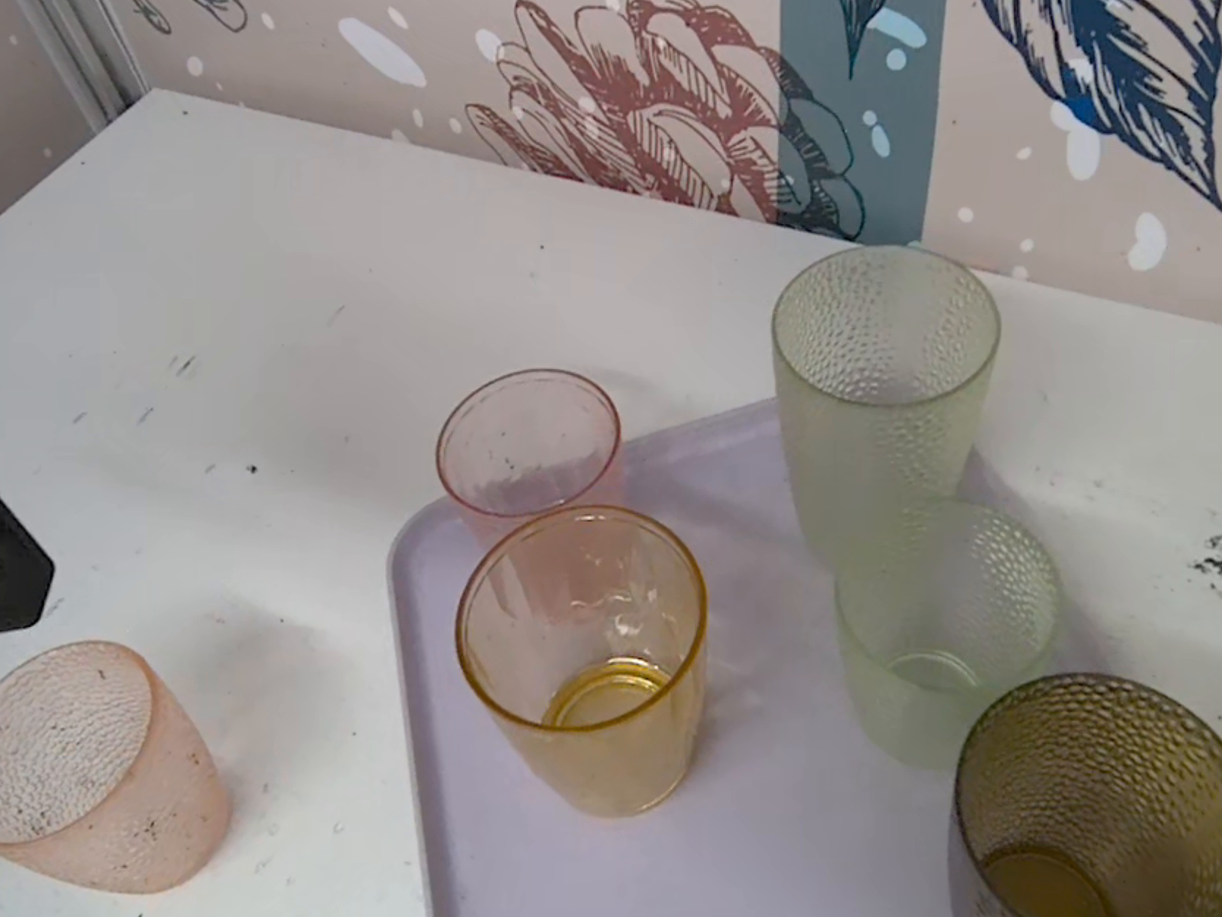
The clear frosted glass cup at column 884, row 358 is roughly 69 mm across.
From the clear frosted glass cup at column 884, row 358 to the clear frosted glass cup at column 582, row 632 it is 160 mm.
